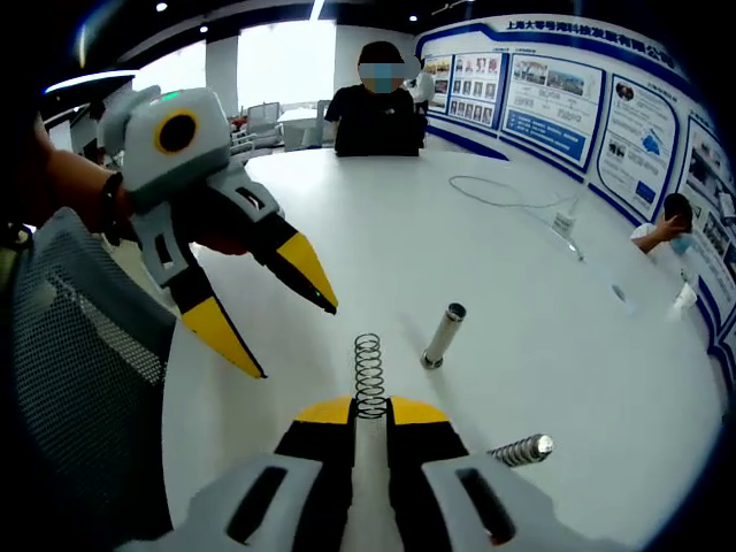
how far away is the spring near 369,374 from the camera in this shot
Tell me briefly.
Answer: The scene depth at the spring near 369,374 is 16 cm.
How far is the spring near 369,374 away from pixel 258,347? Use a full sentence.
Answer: Taking depth into account, the spring near 369,374 and pixel 258,347 are 9 cm apart.
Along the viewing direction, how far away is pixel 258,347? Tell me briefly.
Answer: Pixel 258,347 lies at roughly 16 cm from the camera.
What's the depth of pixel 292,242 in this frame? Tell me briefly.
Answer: Along the camera's viewing axis, pixel 292,242 is 13 cm out.
